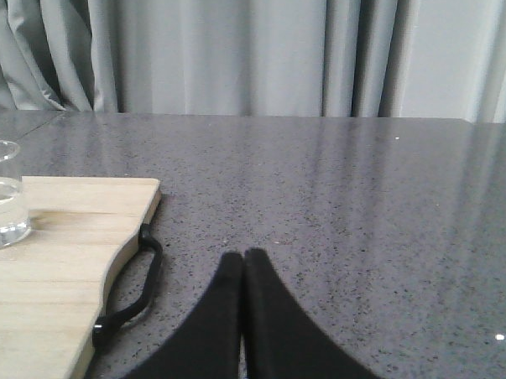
Q: To point my fingers straight at the board located at <44, 286>, up or down in my image?
(A) down (B) up
A: (A)
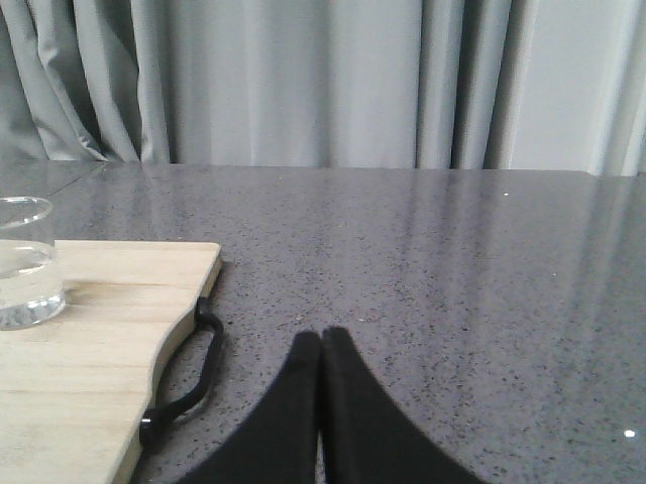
Q: To point my fingers straight at the board located at <82, 372>, up or down in my image?
(A) down (B) up
A: (A)
